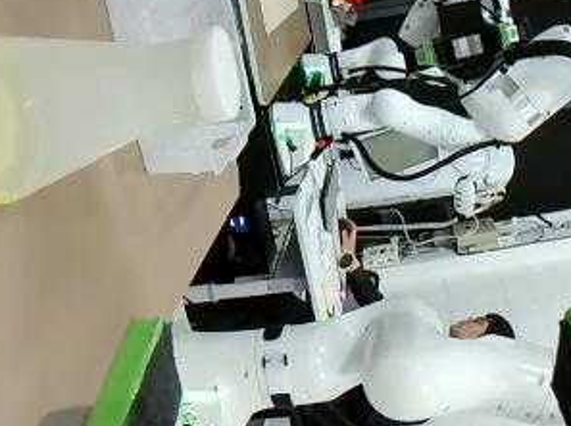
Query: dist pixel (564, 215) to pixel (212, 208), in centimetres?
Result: Just about 450.8 centimetres.
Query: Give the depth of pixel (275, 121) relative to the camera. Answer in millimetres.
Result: Approximately 1986 millimetres.
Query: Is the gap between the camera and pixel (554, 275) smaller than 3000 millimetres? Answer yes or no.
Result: No.
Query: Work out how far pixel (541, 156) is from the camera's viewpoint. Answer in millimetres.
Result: Looks like 4745 millimetres.
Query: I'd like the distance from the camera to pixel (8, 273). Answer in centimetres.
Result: Around 42.8 centimetres.
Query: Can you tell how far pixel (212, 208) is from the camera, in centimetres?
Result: Roughly 88.1 centimetres.
